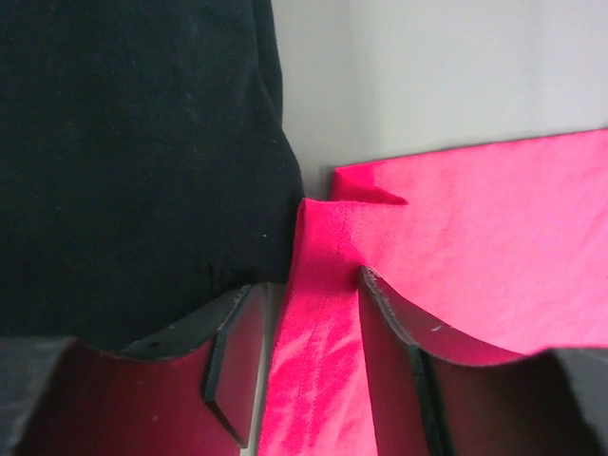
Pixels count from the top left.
fingers to the red cloth at column 488, row 235 forward along the approach axis (mm):
54
the red cloth at column 488, row 235 lateral offset from jaws (mm; positive means right):
102
